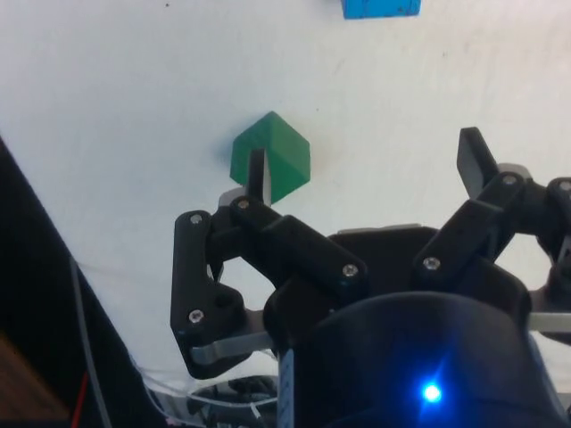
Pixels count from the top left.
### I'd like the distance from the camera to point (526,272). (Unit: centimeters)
64.7 centimeters

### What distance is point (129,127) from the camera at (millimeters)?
483 millimeters

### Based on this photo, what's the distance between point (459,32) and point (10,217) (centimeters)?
104.6 centimeters

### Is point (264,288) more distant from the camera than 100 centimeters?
no

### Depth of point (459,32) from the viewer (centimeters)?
41.6 centimeters

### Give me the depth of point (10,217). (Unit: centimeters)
116.3 centimeters

